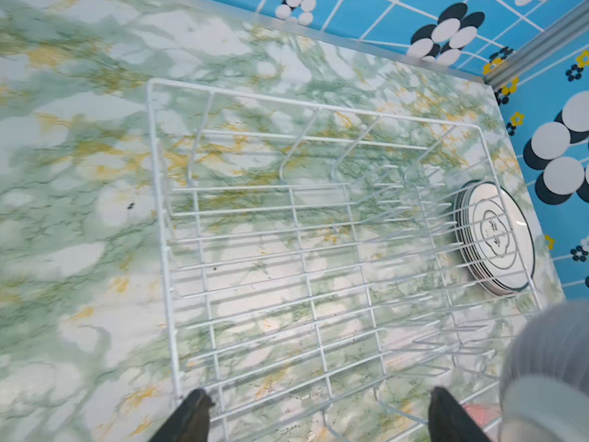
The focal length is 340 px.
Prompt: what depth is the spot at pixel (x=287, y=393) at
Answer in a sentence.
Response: The spot at pixel (x=287, y=393) appears at a camera distance of 36.5 cm.

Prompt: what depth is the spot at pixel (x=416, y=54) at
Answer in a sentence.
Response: The spot at pixel (x=416, y=54) appears at a camera distance of 68.5 cm.

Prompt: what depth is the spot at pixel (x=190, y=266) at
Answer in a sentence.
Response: The spot at pixel (x=190, y=266) appears at a camera distance of 33.9 cm.

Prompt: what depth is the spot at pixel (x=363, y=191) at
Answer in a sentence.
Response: The spot at pixel (x=363, y=191) appears at a camera distance of 49.2 cm.

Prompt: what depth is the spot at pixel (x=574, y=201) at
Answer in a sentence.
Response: The spot at pixel (x=574, y=201) appears at a camera distance of 69.0 cm.

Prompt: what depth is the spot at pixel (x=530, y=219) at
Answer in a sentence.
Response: The spot at pixel (x=530, y=219) appears at a camera distance of 68.8 cm.

